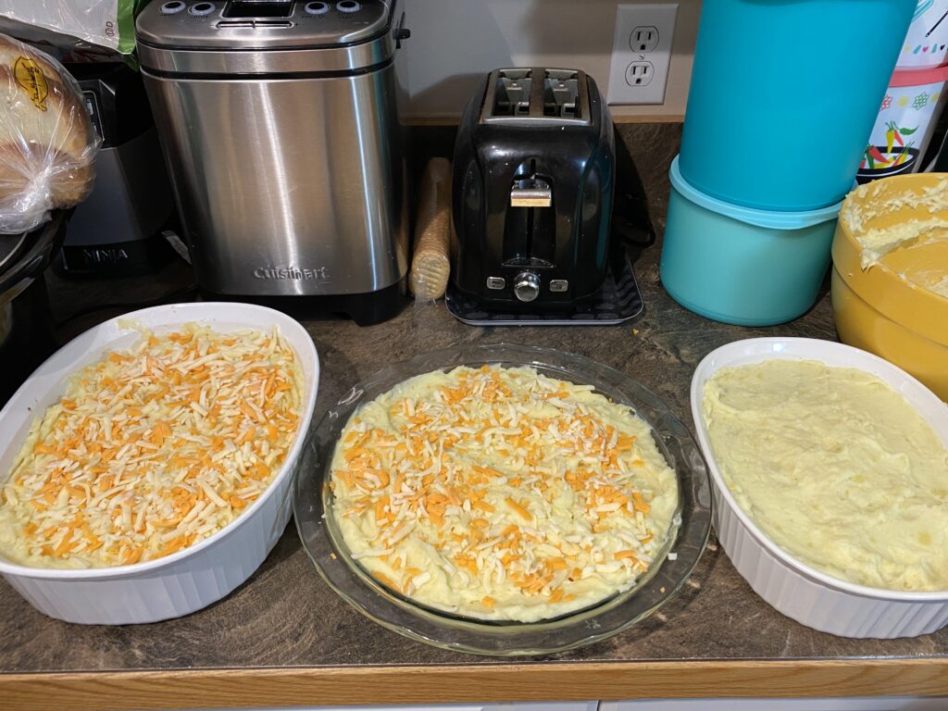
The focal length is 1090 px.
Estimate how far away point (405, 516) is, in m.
0.817
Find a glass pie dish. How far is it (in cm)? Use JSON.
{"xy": [506, 631], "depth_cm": 75.2}
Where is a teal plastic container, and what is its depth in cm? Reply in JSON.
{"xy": [743, 258], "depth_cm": 97.9}
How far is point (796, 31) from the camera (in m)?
0.862
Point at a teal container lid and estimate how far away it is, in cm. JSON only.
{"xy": [752, 212], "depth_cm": 95.4}
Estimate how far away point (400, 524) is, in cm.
81.2
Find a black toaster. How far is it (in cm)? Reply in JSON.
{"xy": [533, 191], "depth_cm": 93.8}
